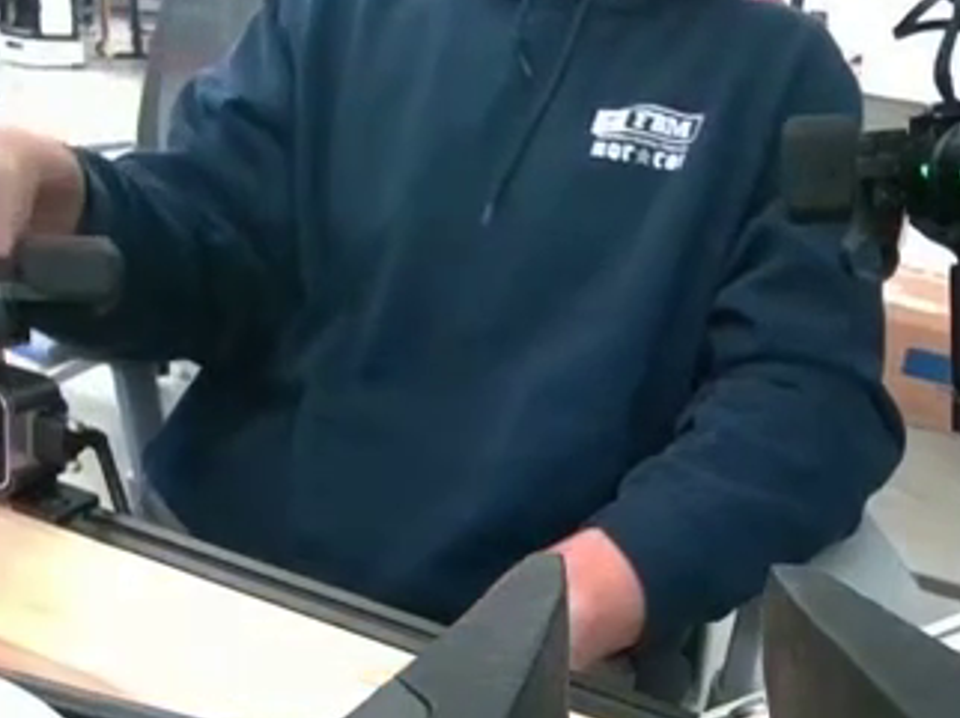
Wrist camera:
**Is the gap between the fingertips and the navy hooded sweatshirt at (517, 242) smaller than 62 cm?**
Yep.

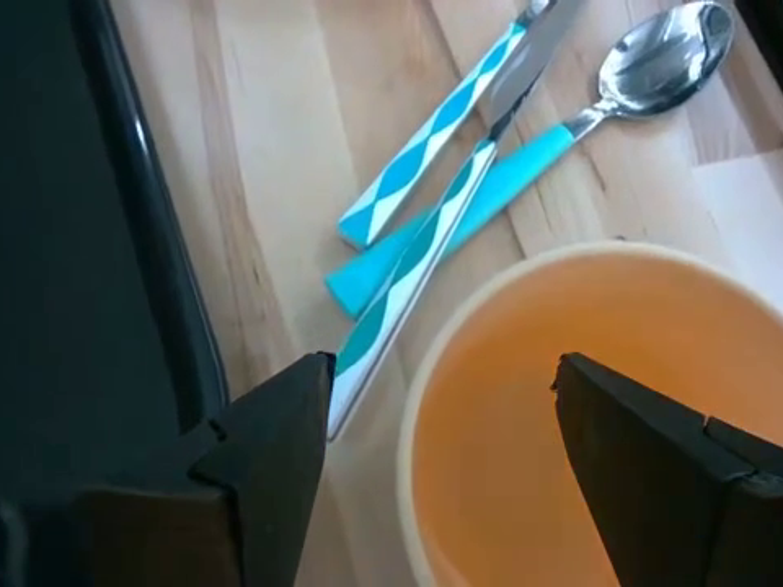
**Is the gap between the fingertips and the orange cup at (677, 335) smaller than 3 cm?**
Nope.

